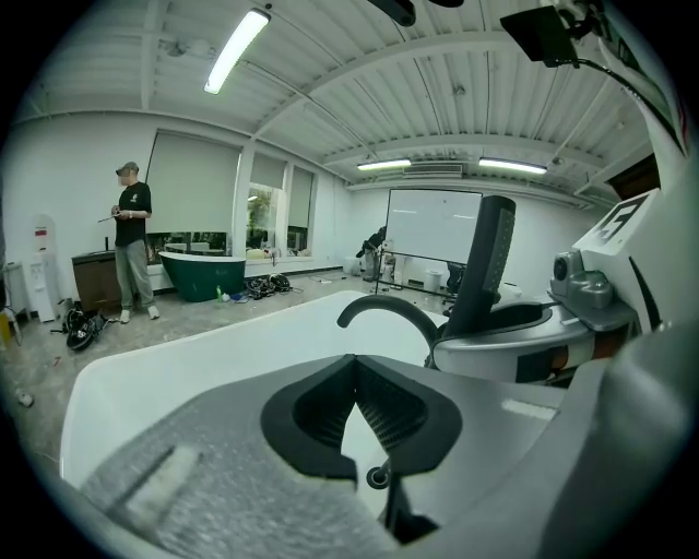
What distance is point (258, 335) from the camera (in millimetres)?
631

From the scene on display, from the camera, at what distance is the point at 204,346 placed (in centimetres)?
45.5

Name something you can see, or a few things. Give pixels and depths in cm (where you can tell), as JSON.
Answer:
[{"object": "standing person", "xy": [132, 246]}, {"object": "dark green tub", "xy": [202, 272], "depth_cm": 161.2}]

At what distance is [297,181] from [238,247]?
1.916m

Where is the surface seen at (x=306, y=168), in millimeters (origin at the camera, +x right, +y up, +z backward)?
(-1029, 2452, -3231)

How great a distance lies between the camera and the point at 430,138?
1.995m

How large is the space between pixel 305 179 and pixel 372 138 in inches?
70.62

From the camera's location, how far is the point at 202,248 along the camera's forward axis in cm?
218.6

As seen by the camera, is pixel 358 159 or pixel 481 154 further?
pixel 358 159

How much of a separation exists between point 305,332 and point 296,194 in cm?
343.0

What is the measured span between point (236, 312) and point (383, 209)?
3941 mm

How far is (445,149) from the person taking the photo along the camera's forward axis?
2.255 metres

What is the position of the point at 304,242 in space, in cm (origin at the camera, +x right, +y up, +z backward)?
(-118.5, 86.8, -392.4)

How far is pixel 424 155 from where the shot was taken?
264.2 cm

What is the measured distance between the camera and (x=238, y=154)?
2.143m

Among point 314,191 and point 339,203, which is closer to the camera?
point 314,191

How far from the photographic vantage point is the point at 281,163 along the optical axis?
110.54 inches

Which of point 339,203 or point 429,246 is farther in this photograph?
point 339,203
